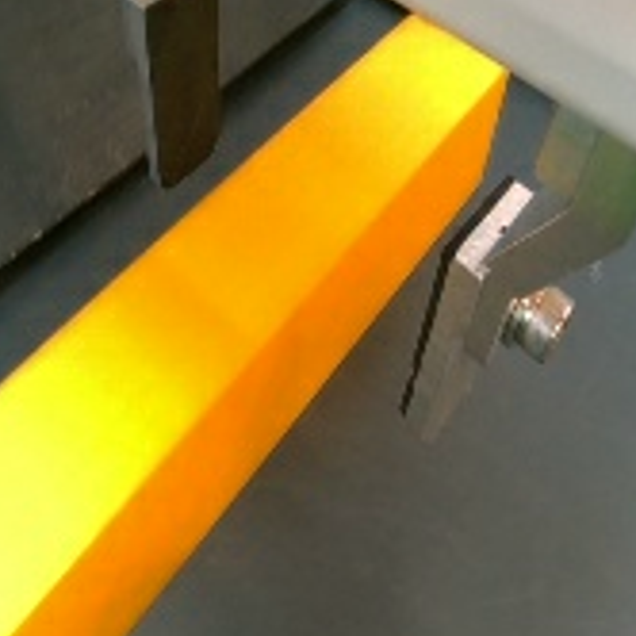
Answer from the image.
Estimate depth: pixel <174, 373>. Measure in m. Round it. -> Maybe 0.13 m.
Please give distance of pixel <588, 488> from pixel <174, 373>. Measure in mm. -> That's roughly 113 mm.
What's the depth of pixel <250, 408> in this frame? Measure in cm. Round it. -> About 14 cm from the camera.
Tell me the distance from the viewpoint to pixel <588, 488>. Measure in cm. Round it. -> It's roughly 17 cm from the lens.
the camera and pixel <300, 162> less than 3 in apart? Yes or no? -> no
